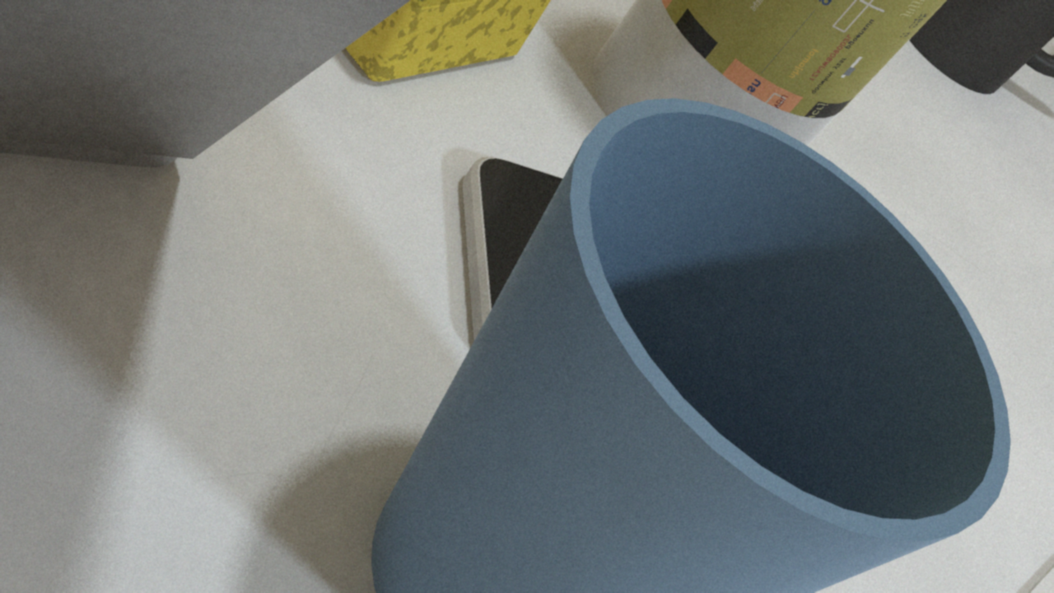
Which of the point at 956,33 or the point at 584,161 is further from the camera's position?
the point at 956,33

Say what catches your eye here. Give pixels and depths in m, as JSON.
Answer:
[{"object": "cup", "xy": [745, 341], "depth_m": 0.205}]

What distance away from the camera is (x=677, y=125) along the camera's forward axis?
0.573 feet

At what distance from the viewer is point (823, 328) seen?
0.20 metres

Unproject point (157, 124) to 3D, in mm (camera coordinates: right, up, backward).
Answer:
(-75, 35, -216)

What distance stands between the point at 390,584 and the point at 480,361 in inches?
2.30

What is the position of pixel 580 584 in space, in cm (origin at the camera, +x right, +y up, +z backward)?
(0.8, -4.3, -16.0)

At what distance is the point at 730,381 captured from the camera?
209 mm

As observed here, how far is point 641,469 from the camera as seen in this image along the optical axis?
0.14 meters

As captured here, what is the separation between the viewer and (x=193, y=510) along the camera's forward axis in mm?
202

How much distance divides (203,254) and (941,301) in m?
0.15

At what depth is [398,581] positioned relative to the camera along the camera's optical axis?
0.20 meters

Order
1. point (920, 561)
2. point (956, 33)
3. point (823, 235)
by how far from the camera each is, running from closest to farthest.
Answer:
point (823, 235) < point (920, 561) < point (956, 33)

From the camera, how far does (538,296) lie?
14.9 cm

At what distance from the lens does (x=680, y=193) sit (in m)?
0.19

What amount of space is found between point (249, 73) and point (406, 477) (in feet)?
0.26

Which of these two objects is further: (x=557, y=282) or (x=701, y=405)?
(x=701, y=405)

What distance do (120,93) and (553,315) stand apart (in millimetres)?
101
